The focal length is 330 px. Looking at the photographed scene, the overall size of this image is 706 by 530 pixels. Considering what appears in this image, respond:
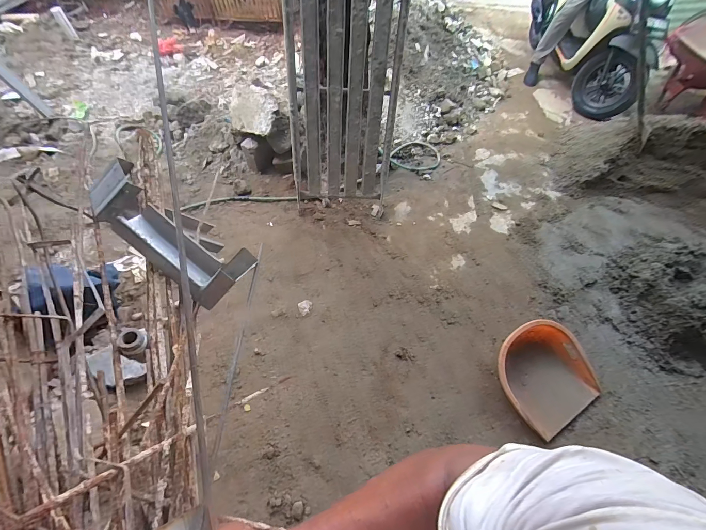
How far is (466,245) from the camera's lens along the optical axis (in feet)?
6.330

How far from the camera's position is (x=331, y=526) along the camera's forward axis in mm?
342

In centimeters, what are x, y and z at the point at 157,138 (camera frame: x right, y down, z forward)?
(-135.6, -87.3, 226.0)

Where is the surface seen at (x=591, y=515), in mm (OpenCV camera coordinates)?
(119, 125, 163)

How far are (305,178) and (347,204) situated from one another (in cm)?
32.3

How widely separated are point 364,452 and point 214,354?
30.37 inches

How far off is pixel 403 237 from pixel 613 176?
144.4 cm

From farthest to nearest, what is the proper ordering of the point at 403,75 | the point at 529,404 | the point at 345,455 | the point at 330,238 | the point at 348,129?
the point at 403,75 > the point at 330,238 > the point at 348,129 > the point at 529,404 > the point at 345,455

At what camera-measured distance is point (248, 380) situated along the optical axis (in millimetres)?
1421

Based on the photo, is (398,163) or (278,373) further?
(398,163)

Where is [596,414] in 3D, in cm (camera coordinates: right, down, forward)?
(100.8, 61.9, 135.3)

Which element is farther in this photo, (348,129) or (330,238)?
(330,238)

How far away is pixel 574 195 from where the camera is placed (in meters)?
2.098

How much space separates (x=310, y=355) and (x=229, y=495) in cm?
58.1

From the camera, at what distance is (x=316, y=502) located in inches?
46.22

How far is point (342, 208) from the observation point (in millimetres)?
2062

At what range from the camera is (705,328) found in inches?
58.24

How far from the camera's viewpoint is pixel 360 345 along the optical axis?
1.508 metres

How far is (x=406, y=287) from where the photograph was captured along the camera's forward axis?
1747mm

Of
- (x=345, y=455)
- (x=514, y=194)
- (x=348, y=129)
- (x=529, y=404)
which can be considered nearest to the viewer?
(x=345, y=455)

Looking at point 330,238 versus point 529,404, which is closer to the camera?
point 529,404

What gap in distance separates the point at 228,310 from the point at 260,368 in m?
0.317

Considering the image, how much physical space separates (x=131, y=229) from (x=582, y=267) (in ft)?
6.792
